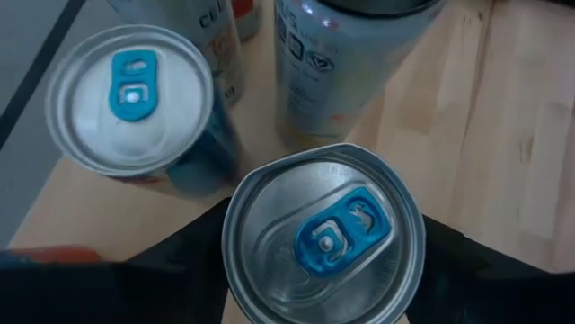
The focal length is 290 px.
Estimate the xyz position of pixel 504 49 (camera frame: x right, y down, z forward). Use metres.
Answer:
(0.316, -0.170, 0.422)

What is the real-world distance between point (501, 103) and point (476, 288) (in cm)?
44.7

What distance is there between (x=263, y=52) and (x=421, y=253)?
21.4 centimetres

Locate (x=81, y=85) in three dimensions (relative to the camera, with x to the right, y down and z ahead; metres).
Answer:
(-0.068, -0.026, 0.094)

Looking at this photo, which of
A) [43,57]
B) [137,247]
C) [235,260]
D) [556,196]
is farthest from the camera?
[43,57]

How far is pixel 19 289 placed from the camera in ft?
0.116

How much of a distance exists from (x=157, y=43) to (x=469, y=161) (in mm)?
406

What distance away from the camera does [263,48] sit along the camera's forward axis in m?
0.247

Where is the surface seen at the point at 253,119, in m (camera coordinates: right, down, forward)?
(-0.028, -0.037, 0.233)

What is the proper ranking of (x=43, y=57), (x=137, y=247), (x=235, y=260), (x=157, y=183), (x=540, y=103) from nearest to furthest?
(x=235, y=260) < (x=157, y=183) < (x=137, y=247) < (x=540, y=103) < (x=43, y=57)

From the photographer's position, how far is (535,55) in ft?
1.383

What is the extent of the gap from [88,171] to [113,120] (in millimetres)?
161

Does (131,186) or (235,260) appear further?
(131,186)

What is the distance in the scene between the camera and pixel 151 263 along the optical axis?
59 millimetres

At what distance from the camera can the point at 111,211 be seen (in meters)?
0.214

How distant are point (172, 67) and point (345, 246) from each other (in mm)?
77

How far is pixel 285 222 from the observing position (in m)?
0.079

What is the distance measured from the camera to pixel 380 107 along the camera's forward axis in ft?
1.304

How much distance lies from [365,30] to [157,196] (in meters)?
0.191

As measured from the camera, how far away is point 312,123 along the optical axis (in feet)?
0.511

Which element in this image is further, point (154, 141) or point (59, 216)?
point (59, 216)

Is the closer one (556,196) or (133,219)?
(133,219)

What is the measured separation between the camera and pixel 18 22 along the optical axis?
4.370 ft
